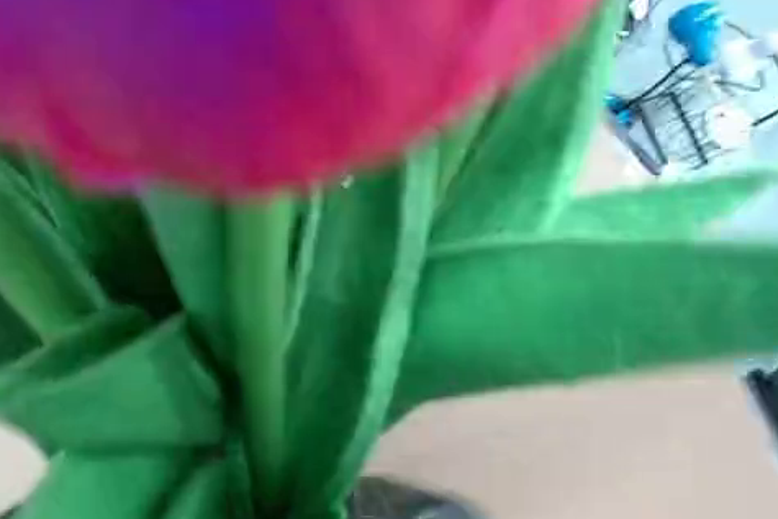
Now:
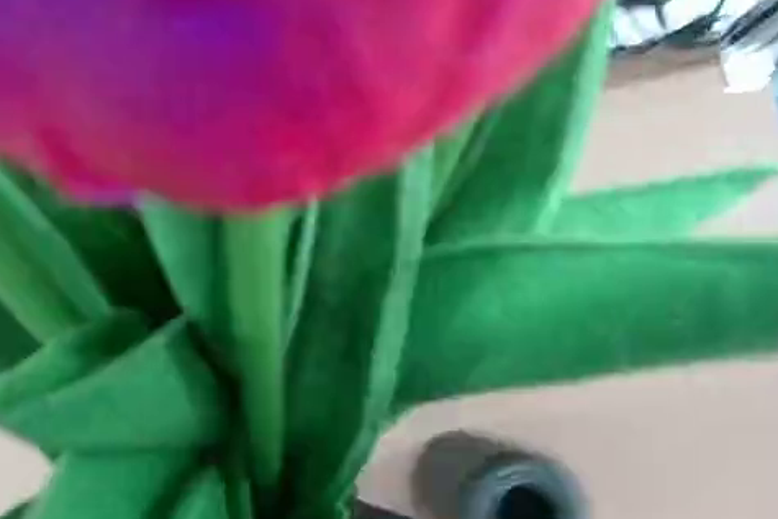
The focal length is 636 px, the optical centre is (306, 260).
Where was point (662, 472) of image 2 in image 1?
[553, 476]
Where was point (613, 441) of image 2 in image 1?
[503, 455]
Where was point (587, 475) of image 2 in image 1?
[484, 495]
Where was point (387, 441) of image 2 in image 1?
hidden
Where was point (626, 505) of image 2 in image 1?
[525, 517]
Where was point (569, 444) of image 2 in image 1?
[462, 467]
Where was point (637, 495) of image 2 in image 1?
[534, 504]
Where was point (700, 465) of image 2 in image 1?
[585, 462]
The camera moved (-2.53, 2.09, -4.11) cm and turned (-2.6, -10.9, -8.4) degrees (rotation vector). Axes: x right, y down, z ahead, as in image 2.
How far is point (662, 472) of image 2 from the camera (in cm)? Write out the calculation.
Match in image 1: (553, 476)
Lens distortion: small
Corrected for the turn = (553, 476) rotated by (2.6, 10.9, 8.4) degrees = (663, 508)
Shift in y = 508 - 472 = 36 px
Pixels from centre = 508 - 260 = 248 px
Depth = (focal length * move down - pixels from centre * move ahead) / shift = (636 * 2.09 - 248 * (-4.11)) / 36 = (1329.24 - (-1019.28)) / 36 = 2348.52 / 36 = 65.2 cm
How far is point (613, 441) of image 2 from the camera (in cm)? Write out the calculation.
Match in image 1: (503, 455)
Lens distortion: small
Corrected for the turn = (503, 455) rotated by (2.6, 10.9, 8.4) degrees = (609, 475)
Shift in y = 475 - 441 = 34 px
Pixels from centre = 475 - 260 = 215 px
Depth = (focal length * move down - pixels from centre * move ahead) / shift = (636 * 2.09 - 215 * (-4.11)) / 34 = (1329.24 - (-883.65)) / 34 = 2212.89 / 34 = 65.1 cm
